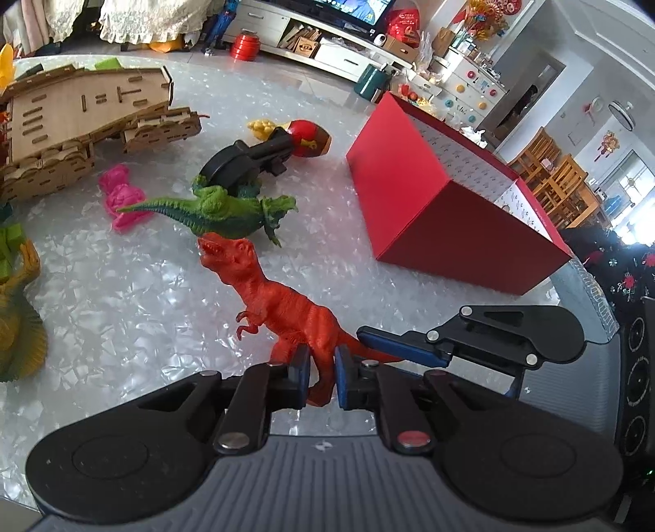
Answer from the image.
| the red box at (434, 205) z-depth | 227 mm |
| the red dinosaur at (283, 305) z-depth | 152 mm |
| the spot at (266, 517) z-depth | 43 mm |
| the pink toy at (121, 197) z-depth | 186 mm |
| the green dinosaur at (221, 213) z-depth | 191 mm |
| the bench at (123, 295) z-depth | 165 mm |
